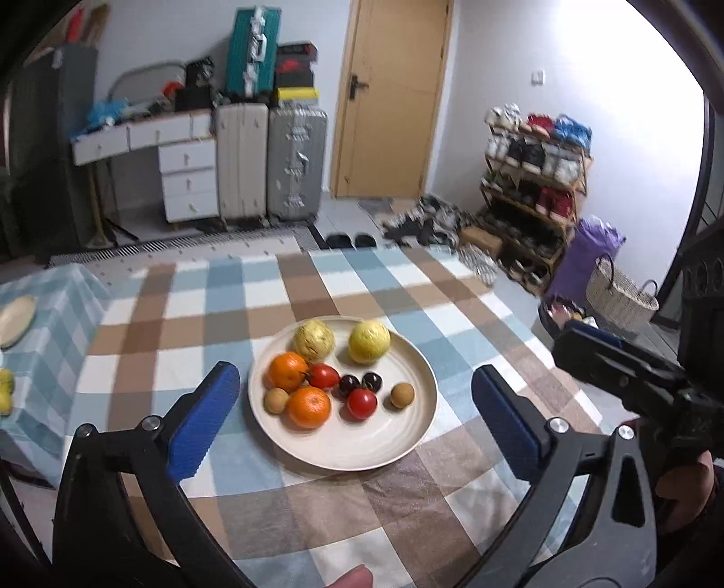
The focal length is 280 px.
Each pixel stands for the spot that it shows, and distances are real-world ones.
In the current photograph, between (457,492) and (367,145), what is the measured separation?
2.362 meters

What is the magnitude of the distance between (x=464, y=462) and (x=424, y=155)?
2605mm

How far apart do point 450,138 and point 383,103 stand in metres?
0.685

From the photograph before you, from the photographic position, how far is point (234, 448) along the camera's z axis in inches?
8.44

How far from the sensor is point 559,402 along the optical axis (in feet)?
0.939

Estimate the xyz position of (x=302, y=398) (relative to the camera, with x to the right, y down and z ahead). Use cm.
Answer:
(-4.8, 10.6, 23.8)

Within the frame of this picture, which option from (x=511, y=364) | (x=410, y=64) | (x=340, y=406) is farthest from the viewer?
(x=410, y=64)

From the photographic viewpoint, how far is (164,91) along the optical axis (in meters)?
1.136

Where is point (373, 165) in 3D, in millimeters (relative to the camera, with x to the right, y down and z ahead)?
(162, -1019, 2265)

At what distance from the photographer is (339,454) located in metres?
0.225

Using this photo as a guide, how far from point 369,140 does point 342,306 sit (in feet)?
6.886

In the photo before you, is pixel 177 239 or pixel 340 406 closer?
pixel 340 406

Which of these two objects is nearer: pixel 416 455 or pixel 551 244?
pixel 416 455

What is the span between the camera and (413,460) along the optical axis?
0.752 ft

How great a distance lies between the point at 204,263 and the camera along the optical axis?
18.39 inches

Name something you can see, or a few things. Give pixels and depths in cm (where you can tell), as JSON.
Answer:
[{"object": "wall", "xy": [634, 113]}, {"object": "cream plate", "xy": [362, 448], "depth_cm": 23.4}, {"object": "checked-cloth counter", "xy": [407, 506], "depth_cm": 18.8}]

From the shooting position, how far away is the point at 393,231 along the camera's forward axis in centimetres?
174.0

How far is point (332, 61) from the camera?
160.2 cm
